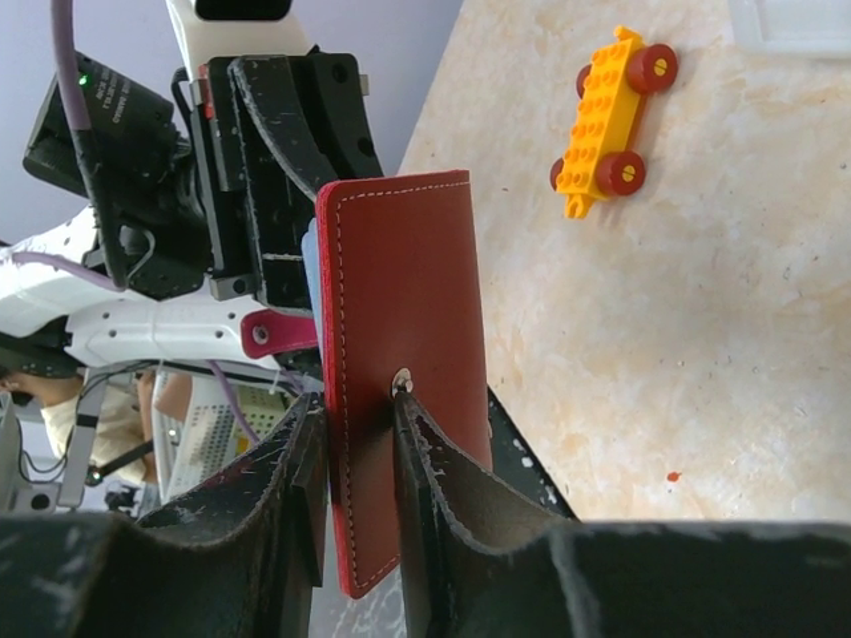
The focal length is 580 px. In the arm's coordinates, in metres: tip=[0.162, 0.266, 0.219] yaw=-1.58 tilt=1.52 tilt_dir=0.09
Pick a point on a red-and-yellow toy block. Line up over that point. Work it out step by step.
Red-and-yellow toy block: pixel (599, 172)
Spot straight below the gripper: (839, 501)
Offset right in the image ≈ -0.034 m
Offset up in the image ≈ 0.208 m
Image right, in the arm's axes = (cos(yaw), sin(yaw)) = (cos(-1.58), sin(-1.58)) = (-0.009, -1.000)
Image up, in the arm's axes = (-sin(yaw), cos(yaw)) = (1.000, -0.009)
Move = offset right × image right + offset up × image up = -0.034 × (-0.009, -1.000) + 0.208 × (1.000, -0.009) = (0.208, 0.032) m
New position = tip + move = (0.162, 0.266) + (0.208, 0.032) = (0.370, 0.298) m
Distance to move = √(0.208² + 0.032²) = 0.210 m
Already lined up (within 0.02 m)? 0.210 ≥ 0.02, so no
